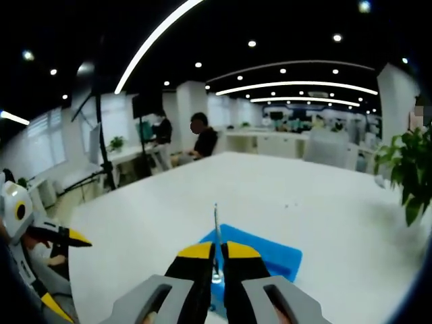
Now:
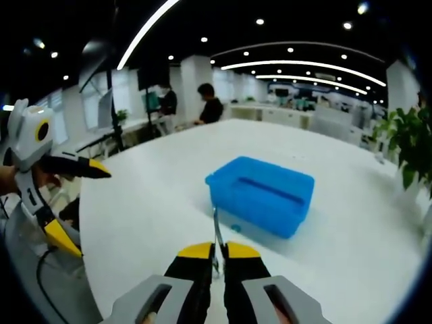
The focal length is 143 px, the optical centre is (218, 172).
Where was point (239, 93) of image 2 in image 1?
[235, 118]
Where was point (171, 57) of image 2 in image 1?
[167, 83]
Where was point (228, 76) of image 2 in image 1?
[223, 101]
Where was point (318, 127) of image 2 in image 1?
[314, 149]
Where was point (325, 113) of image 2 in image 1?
[320, 134]
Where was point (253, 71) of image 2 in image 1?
[247, 95]
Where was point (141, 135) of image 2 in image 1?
[137, 163]
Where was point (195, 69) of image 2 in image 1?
[190, 95]
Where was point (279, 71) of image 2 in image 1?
[272, 93]
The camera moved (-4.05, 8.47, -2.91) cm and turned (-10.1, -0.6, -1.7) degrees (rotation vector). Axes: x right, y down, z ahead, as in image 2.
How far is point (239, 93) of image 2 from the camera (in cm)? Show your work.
Same point in image 1: (235, 118)
Lens distortion: too large to triangulate
Estimated depth: about 527.0 cm
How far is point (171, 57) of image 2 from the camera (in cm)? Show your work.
Same point in image 1: (167, 83)
Lens distortion: too large to triangulate
Estimated depth: about 302.9 cm
